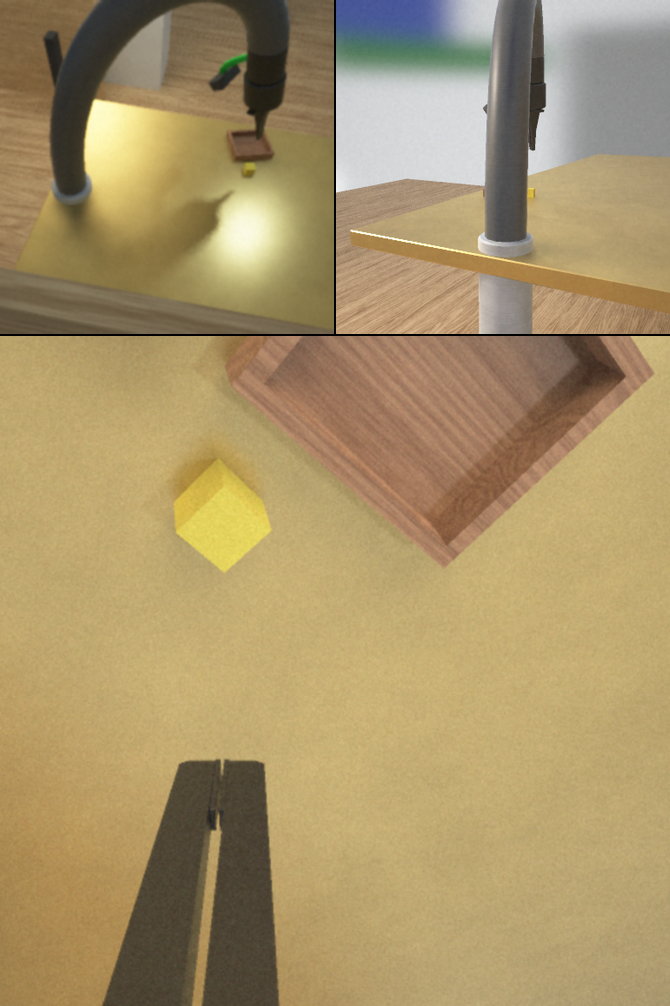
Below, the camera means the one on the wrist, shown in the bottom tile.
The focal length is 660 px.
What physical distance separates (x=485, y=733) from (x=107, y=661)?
0.19 meters

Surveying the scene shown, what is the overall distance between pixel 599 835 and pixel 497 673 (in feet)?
0.59

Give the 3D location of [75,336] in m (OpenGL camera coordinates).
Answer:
(-0.077, 0.099, -0.192)

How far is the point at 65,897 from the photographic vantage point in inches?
14.30

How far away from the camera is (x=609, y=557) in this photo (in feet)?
0.96

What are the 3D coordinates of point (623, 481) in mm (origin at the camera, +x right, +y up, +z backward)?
(112, 74, -268)

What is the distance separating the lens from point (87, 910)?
37.6 centimetres

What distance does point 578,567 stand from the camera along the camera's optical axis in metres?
0.29

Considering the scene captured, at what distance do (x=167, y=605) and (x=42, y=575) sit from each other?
0.153 ft

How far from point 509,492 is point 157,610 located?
13.7 cm

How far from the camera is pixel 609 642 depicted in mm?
325

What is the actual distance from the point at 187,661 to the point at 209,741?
50 mm

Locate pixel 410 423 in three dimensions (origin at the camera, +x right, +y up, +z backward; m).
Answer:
(0.026, 0.085, -0.230)

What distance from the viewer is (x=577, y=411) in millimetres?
227

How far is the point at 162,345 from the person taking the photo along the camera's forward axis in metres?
0.20

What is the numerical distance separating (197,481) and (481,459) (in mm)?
102

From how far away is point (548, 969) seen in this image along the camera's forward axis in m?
0.56

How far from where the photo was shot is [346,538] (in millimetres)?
257
